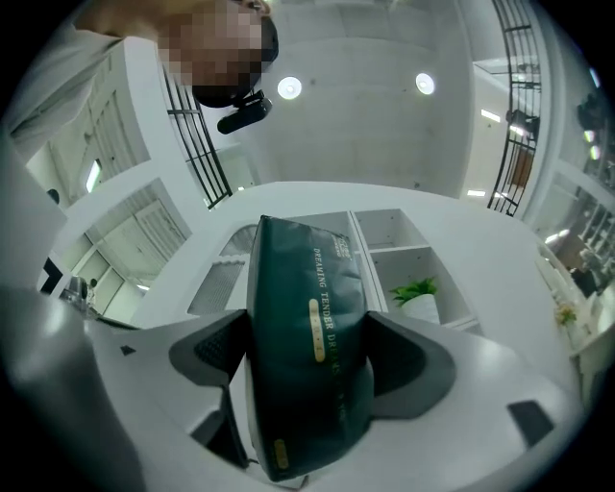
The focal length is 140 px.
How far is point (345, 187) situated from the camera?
1724 mm

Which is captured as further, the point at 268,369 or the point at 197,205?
the point at 197,205

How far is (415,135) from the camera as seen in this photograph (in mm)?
2579

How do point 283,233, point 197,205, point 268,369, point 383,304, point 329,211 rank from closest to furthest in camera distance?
1. point 268,369
2. point 283,233
3. point 383,304
4. point 329,211
5. point 197,205

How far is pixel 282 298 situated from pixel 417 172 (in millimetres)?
4801

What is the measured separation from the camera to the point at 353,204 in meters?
1.32

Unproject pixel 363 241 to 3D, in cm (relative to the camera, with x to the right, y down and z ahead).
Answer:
(21.5, -1.1, 54.2)

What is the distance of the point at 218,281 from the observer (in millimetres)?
501

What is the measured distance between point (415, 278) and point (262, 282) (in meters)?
0.69

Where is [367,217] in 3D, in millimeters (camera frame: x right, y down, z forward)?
(314, -142, 731)

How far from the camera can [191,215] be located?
61.66 inches

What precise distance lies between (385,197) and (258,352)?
1624 millimetres

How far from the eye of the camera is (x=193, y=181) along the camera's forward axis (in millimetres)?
1557

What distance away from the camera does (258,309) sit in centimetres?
8.4

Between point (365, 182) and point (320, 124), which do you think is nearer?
point (320, 124)

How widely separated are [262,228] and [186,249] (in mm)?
1621

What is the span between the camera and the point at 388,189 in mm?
1517

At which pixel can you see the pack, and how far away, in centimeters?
(307, 356), 8.0 centimeters
